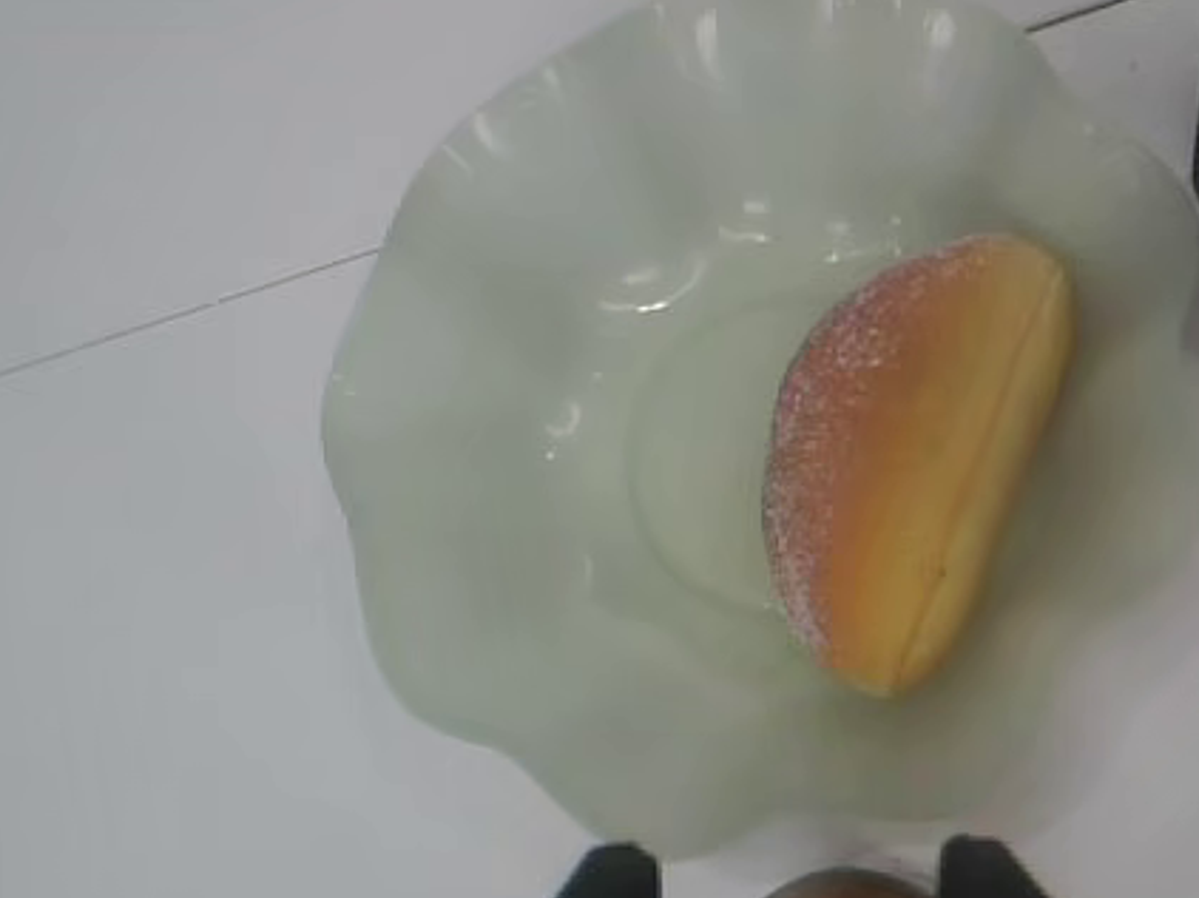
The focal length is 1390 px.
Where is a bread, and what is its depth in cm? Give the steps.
Pixel: (919, 393)
Opposite edges: (814, 651), (982, 238)
Apparent size = sqrt((982 - 814)**2 + (651 - 238)**2) = 446 px
Physical size ~ 10.7 cm
Depth = focal length * physical size / apparent size = 1390 * 10.7 / 446 = 33.3 cm
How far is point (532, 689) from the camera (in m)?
0.346
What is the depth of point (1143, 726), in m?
0.349
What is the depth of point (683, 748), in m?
0.347
